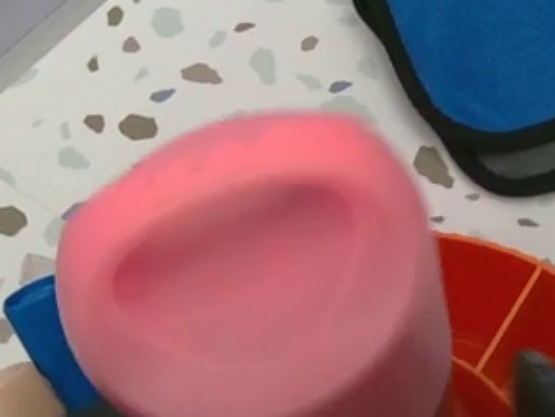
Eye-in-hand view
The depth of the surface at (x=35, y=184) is 356 millimeters.
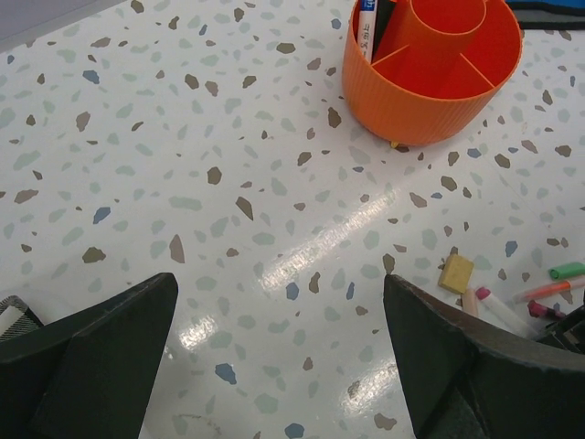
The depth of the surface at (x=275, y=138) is 367 millimeters.
